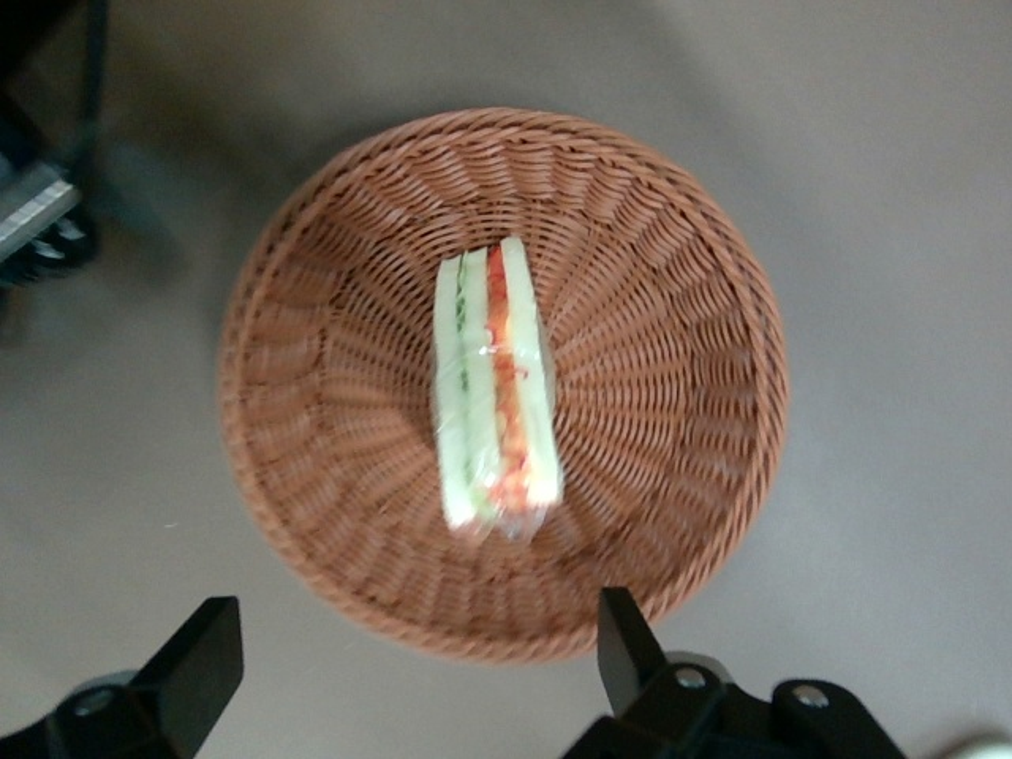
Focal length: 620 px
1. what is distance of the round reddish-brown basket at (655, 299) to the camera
34 centimetres.
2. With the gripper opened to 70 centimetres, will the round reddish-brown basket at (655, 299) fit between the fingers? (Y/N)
Y.
